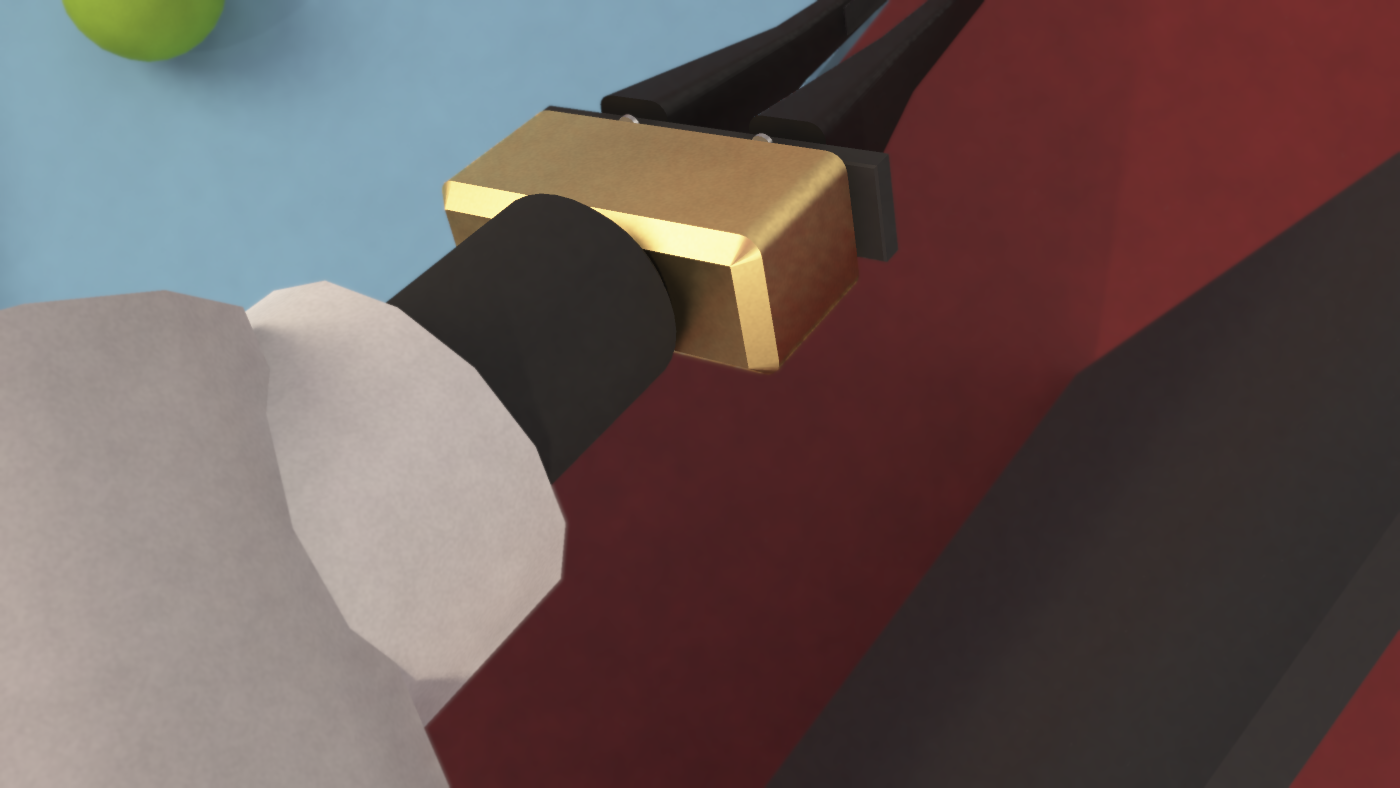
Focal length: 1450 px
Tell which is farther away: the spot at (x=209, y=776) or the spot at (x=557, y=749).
spot at (x=557, y=749)

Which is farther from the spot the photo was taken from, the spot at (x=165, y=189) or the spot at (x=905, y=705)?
spot at (x=905, y=705)

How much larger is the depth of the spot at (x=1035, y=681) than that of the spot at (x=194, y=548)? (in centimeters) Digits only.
54.7

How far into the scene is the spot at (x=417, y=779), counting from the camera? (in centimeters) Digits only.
19.9

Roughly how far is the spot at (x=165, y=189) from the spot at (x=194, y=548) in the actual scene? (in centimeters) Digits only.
56.2

